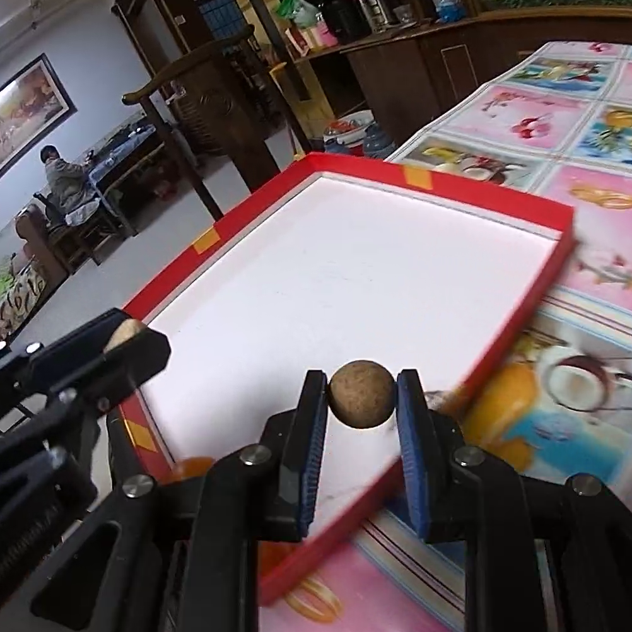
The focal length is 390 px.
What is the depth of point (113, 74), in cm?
360.7
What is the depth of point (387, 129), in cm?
170.3
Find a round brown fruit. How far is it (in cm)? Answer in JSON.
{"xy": [362, 395], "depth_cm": 10.9}
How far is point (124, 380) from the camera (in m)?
0.116
